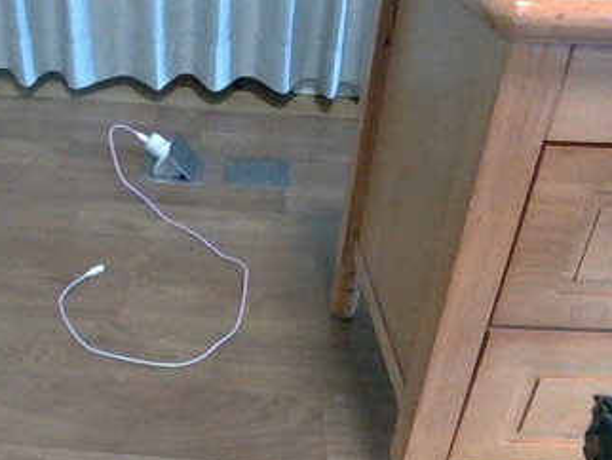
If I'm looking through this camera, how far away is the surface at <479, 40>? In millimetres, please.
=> 526 millimetres.
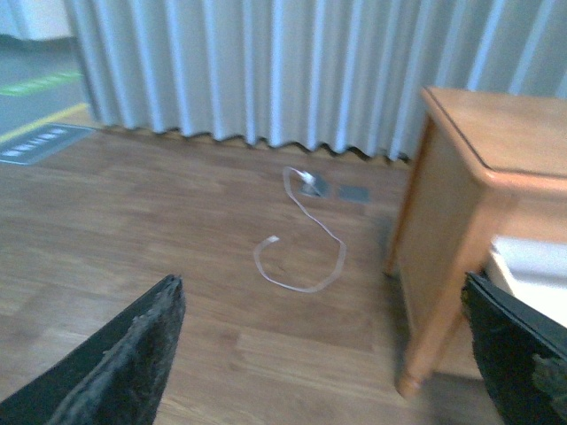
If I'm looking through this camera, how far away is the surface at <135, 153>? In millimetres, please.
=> 1654 millimetres.
